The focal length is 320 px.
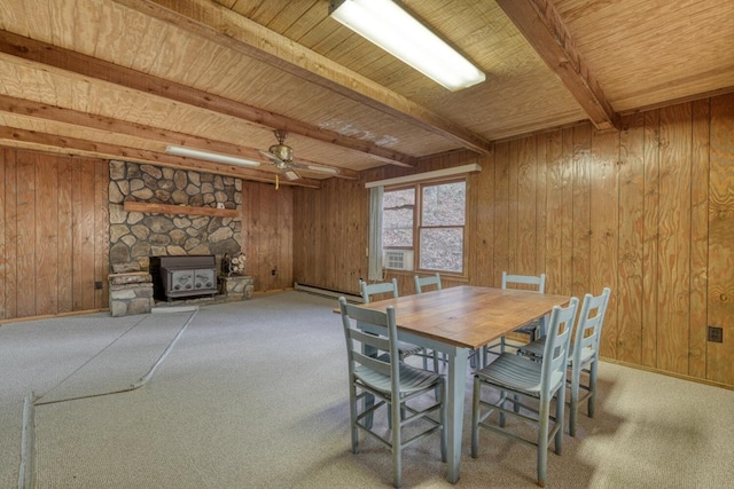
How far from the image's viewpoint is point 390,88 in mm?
2703

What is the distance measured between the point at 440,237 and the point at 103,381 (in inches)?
162

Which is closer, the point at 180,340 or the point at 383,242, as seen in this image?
the point at 180,340

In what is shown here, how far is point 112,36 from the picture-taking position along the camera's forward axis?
2.04 meters

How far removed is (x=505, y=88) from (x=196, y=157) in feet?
14.6

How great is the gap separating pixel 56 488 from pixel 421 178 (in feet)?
15.2

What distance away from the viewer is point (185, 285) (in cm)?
559

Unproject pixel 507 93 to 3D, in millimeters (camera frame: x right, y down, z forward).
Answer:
(1202, -1295, 2779)

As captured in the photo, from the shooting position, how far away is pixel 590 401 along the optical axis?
227 cm

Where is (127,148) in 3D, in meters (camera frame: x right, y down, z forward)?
(-3.47, -1.40, 4.72)

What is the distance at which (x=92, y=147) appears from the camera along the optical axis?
14.4 ft

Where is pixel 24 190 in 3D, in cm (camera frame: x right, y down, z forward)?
(-495, -78, 470)

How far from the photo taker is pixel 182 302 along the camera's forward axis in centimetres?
558

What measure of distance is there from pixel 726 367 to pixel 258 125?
4719 mm

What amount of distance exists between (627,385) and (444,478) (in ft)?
7.00

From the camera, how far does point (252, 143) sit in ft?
14.5

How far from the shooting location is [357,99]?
2582mm

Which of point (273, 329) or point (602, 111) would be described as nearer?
point (602, 111)

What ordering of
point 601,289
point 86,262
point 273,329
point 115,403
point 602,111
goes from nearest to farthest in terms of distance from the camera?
point 115,403 < point 602,111 < point 601,289 < point 273,329 < point 86,262

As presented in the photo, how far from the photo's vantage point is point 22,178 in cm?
467

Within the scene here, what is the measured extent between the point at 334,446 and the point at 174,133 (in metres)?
3.89

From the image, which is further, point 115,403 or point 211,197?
point 211,197

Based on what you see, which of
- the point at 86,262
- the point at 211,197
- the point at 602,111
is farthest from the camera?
the point at 211,197
